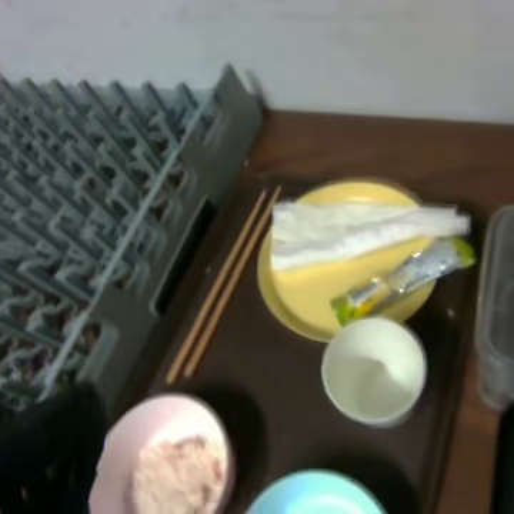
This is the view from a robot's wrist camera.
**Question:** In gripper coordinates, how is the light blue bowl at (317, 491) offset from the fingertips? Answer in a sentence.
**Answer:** 0.8 cm to the left, 24.2 cm down and 17.6 cm forward to get there.

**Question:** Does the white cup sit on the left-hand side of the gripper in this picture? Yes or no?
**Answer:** No.

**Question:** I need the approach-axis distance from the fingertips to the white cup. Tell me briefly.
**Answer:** Roughly 25.0 cm ahead of the tips.

